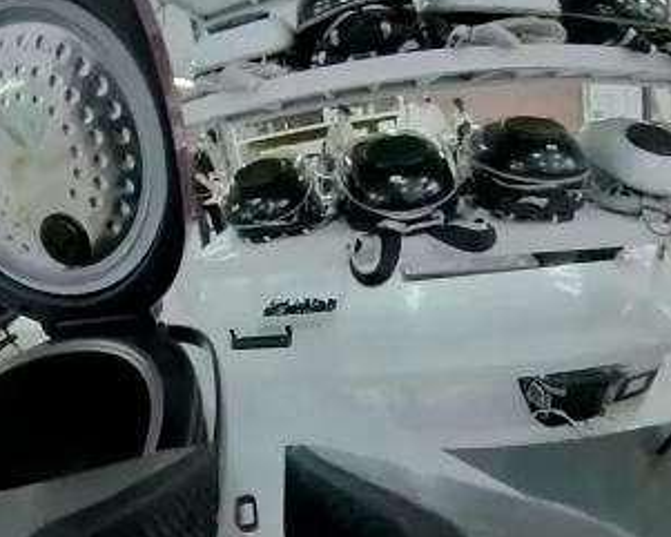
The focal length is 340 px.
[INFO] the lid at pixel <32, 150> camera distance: 18.0 cm.
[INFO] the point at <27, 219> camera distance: 20.3 cm.
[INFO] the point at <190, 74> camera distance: 77.8 cm.
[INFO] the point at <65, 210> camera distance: 20.5 cm.
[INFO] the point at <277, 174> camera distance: 103.6 cm.
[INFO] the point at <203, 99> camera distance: 73.2 cm.
